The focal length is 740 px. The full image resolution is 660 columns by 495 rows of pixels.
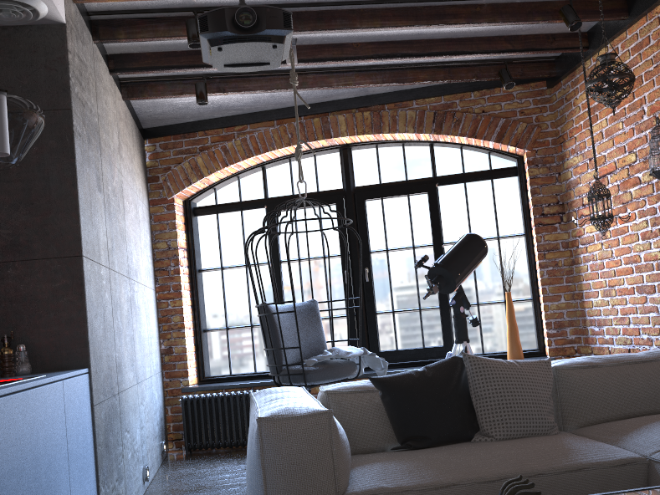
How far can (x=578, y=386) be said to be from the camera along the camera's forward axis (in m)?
3.34

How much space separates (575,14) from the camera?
4358 millimetres

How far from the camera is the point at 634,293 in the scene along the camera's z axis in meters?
4.78

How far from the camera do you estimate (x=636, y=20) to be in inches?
177

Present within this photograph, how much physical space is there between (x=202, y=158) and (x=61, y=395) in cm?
369

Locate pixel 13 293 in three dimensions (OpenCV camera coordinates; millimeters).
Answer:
(-1394, 202, 3264)

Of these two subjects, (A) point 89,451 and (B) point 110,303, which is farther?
(B) point 110,303

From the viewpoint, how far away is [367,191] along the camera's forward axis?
6.25 meters

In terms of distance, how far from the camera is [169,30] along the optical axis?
4.18 m

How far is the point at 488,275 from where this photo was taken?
42789 mm

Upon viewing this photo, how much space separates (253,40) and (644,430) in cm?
230

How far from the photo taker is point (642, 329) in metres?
4.71

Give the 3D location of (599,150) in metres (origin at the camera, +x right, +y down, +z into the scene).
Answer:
(1.84, -0.66, 5.09)

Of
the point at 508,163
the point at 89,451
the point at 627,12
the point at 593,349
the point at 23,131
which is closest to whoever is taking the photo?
the point at 23,131

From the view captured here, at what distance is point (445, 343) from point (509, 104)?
6.41 ft

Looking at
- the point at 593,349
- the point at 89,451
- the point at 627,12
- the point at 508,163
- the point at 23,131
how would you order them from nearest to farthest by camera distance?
the point at 23,131, the point at 89,451, the point at 627,12, the point at 593,349, the point at 508,163

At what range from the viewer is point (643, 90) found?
14.8 feet

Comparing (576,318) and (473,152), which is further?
(473,152)

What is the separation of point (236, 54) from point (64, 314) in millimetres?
1388

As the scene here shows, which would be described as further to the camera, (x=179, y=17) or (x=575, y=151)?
(x=575, y=151)

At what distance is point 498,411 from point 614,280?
94.1 inches

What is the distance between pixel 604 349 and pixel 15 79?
410cm

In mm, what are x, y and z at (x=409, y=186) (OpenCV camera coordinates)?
(660, -509, 6186)
